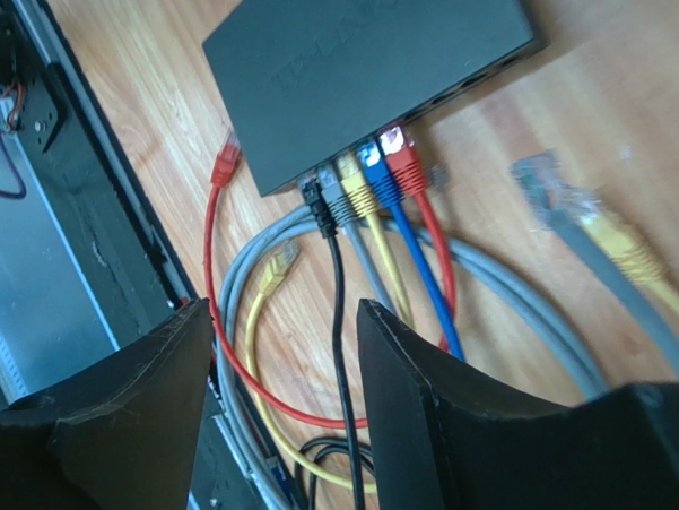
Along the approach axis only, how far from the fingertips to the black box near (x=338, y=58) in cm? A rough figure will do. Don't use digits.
fourteen centimetres

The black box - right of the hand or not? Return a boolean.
true

